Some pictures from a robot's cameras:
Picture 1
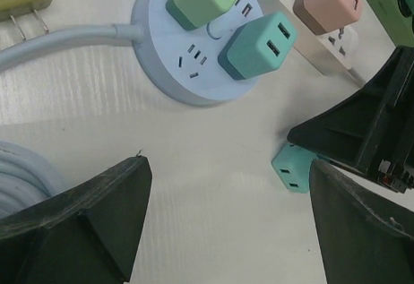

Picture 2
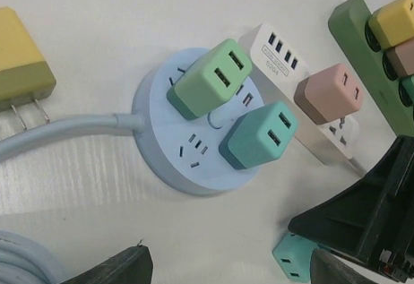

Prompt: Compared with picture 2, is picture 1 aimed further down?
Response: yes

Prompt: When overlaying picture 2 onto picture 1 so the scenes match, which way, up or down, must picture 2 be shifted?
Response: up

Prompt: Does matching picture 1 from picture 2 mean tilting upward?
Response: no

